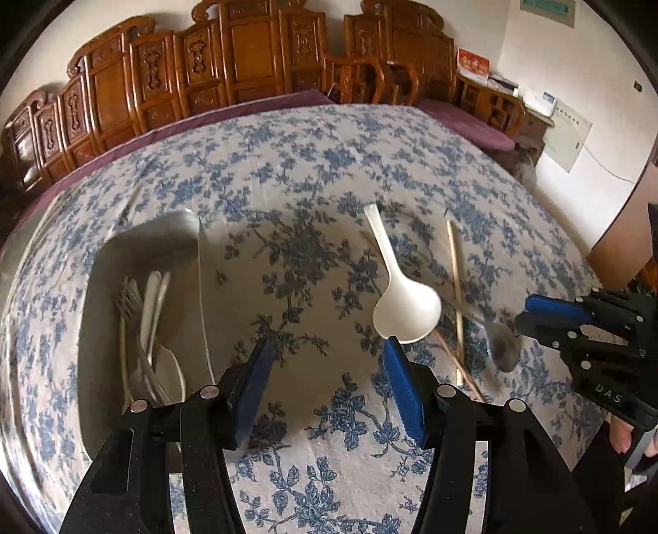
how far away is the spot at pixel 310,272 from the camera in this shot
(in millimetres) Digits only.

231

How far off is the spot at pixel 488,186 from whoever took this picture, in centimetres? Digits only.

35

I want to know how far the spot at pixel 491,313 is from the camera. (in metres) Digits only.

0.21

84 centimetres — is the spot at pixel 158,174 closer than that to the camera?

Yes

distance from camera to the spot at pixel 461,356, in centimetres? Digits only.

19

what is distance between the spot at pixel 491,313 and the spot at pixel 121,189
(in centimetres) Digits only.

58

